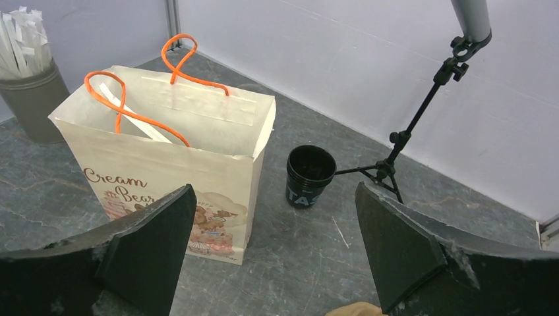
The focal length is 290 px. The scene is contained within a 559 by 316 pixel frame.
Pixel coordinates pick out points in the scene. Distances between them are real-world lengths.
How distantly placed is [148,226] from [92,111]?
308 mm

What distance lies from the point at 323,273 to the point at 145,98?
0.397m

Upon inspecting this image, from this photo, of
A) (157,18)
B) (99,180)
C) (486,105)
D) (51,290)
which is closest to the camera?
(51,290)

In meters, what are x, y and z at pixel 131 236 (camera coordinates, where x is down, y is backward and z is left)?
(0.023, -0.084, 0.044)

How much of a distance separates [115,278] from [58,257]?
22mm

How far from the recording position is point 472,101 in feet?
2.002

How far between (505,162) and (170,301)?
2.511ft

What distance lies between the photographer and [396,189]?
0.604 metres

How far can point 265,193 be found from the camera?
0.591 meters

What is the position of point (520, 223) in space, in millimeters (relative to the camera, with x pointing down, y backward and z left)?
(146, -636, -546)

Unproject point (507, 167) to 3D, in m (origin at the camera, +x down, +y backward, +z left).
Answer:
(0.019, -0.640, -0.521)

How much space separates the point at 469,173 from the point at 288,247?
499mm

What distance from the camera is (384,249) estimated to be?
0.358ft

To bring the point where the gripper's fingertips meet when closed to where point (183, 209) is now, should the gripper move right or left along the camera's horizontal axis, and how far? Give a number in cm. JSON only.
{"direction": "left", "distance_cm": 4.1}

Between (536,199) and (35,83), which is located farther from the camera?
(536,199)

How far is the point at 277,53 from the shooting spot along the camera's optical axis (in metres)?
0.808

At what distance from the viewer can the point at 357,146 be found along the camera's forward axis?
0.734m

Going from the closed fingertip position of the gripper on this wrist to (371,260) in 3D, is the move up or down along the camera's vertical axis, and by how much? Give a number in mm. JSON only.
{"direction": "down", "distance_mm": 28}

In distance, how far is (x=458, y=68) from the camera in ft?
1.397

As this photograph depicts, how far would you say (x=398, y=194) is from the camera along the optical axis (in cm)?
60.2

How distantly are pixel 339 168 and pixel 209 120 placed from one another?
0.367 m

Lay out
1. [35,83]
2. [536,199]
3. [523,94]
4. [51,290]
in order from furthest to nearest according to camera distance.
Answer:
[536,199], [523,94], [35,83], [51,290]

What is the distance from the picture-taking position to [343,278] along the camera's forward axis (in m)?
0.491

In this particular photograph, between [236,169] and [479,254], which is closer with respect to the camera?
[479,254]

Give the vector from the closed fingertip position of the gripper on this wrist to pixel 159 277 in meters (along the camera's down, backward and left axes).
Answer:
(0.027, 0.046, 0.042)

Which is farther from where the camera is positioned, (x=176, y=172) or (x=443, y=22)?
(x=443, y=22)

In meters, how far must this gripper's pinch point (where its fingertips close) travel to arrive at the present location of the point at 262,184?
0.461
